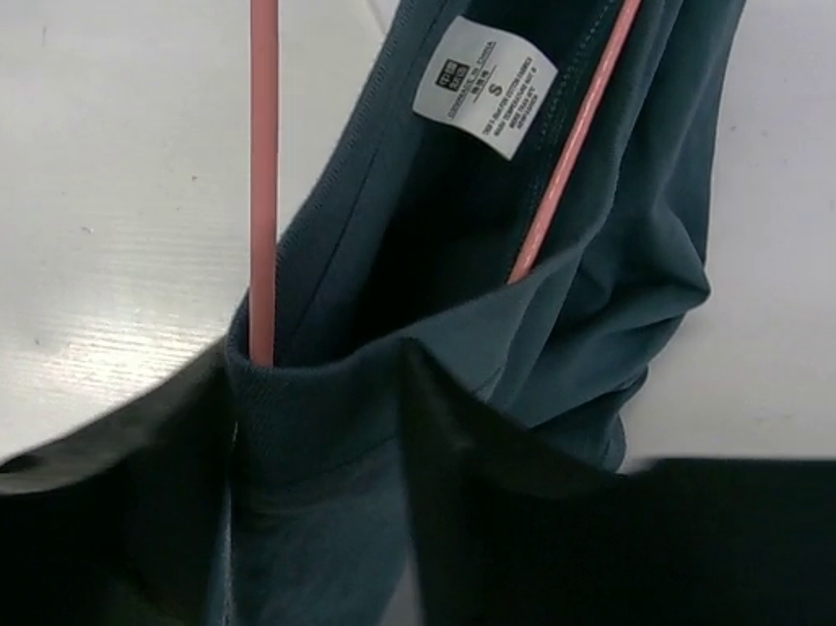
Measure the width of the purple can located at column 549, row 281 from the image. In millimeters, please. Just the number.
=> not in frame
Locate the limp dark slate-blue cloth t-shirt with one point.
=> column 622, row 260
